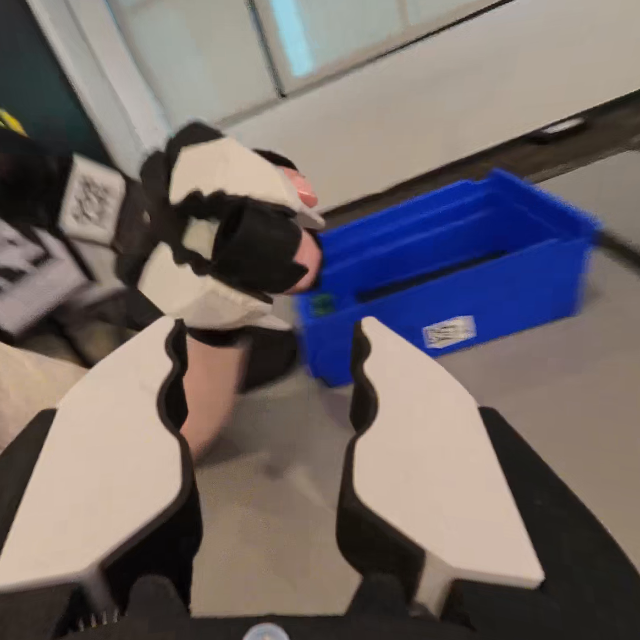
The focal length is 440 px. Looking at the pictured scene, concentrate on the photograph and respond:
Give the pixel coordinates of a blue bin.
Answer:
(459,290)

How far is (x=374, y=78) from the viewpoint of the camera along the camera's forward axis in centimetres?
266.8

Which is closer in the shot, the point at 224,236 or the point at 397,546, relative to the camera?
the point at 397,546

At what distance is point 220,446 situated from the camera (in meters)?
0.485

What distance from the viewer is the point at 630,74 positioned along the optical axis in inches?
111.92

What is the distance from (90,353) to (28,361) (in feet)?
4.609

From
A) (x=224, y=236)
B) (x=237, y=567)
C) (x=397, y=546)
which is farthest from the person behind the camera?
(x=237, y=567)

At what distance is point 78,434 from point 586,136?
324.4cm

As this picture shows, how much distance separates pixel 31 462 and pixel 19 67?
1466 millimetres

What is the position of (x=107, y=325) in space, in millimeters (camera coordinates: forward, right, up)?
(1690, -861, -28)

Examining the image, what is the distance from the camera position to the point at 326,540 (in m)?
0.357

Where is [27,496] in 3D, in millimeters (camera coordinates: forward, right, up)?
(66, -48, -29)

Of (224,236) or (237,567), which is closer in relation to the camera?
(224,236)

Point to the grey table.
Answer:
(602, 445)

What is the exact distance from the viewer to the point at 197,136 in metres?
0.194

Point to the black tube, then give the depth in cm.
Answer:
[259, 256], 13.8 cm

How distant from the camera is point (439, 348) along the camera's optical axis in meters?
0.487

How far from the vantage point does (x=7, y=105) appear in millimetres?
1156

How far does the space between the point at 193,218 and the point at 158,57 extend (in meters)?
2.823

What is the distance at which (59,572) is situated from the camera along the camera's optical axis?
5.6 cm
